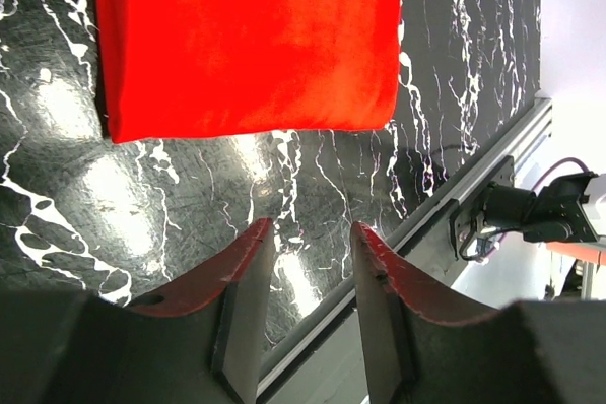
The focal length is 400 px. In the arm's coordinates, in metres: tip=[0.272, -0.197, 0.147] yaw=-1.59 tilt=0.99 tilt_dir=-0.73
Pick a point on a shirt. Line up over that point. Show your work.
Shirt: at (246, 23)
Where the gripper would land: (158, 181)
Error right in the picture ≈ 0.049 m
Error up in the picture ≈ 0.097 m
Picture right, in the arm's axes = (cos(yaw), sin(yaw)) = (cos(-1.59), sin(-1.59)) = (-0.019, -1.000)
Picture up, in the arm's axes = (-sin(yaw), cos(yaw)) = (1.000, -0.019)
Move = error right * picture right + error up * picture up = 0.049 * (-0.019, -1.000) + 0.097 * (1.000, -0.019) = (0.096, -0.051) m
Target = tip + move = (0.272, -0.197) + (0.096, -0.051) = (0.368, -0.248) m
Distance to move = sqrt(0.096^2 + (-0.051)^2) = 0.109 m
Lined up to begin with (within 0.02 m)? 0.109 >= 0.02, so no
